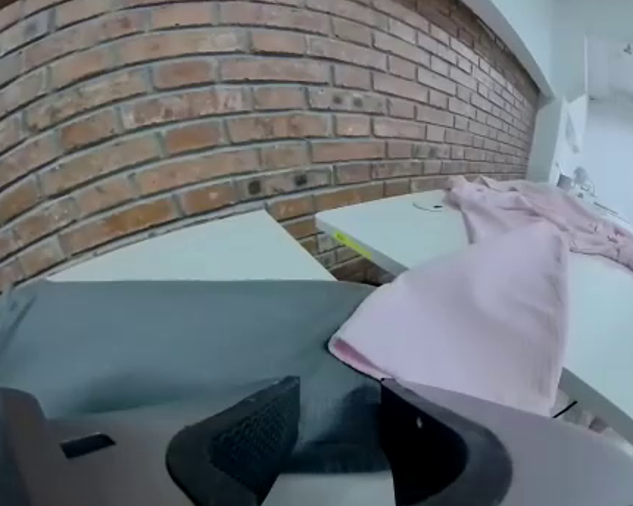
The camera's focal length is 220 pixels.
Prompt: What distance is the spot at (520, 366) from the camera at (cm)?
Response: 9.2 cm

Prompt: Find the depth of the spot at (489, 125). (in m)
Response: 0.817 m

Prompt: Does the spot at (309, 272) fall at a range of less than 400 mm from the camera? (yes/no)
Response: Yes

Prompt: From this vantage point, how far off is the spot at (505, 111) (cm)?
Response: 84.8 cm

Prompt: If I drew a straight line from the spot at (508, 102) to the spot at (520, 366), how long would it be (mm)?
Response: 1483 mm

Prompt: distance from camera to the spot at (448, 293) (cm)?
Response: 14.8 cm

